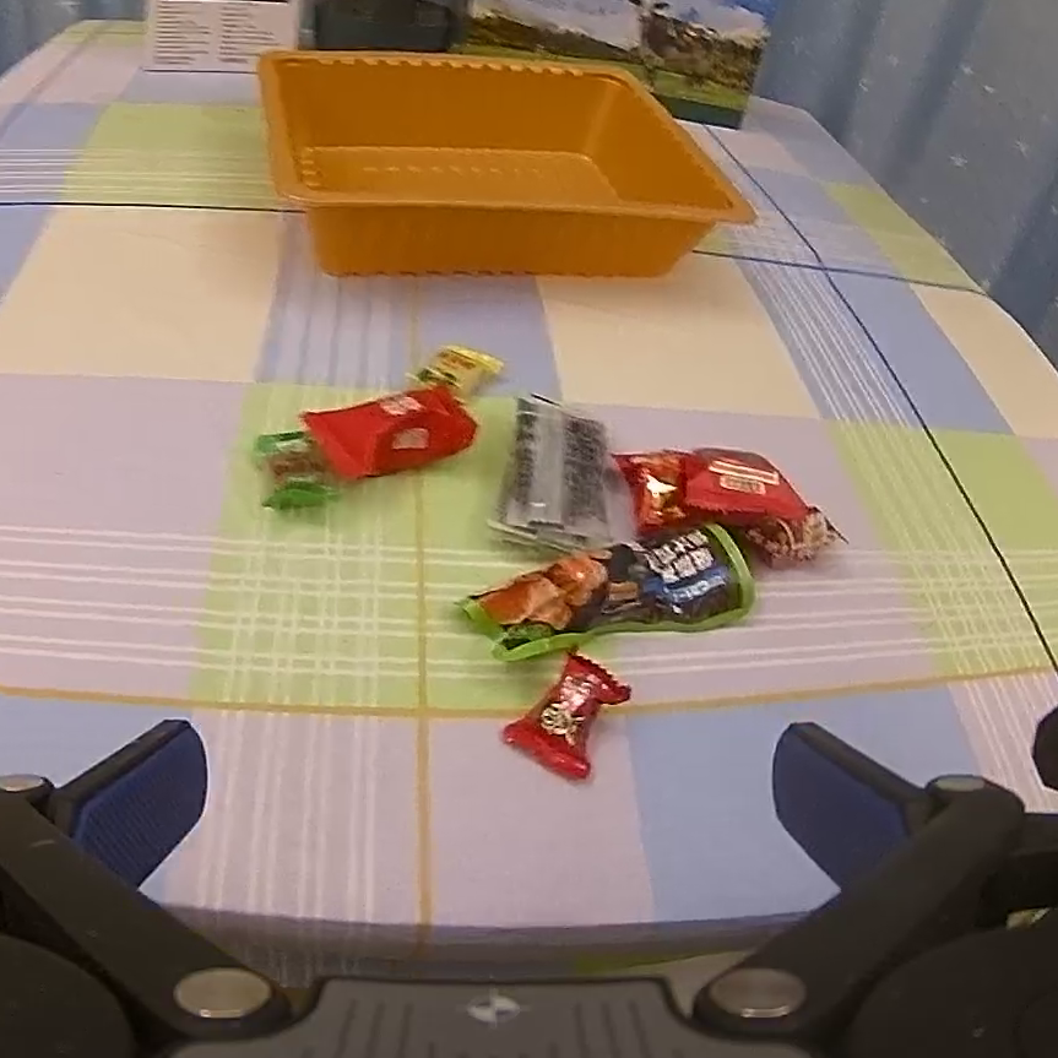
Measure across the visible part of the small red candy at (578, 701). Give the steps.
True span ~ 3.9 cm
Endpoints: (540, 764), (601, 664)
Span in pixels = sqrt((601 - 540)**2 + (764 - 664)**2) = 117 px
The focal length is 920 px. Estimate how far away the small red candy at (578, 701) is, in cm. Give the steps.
Distance from the camera = focal length * true span / span in pixels = 920 * 3.9 / 117 = 30.7 cm
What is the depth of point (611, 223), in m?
0.485
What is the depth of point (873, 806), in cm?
10.4
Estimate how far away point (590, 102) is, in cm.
61.7
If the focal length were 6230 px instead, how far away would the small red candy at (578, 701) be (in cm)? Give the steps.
Distance from the camera = focal length * true span / span in pixels = 6230 * 3.9 / 117 = 207.7 cm
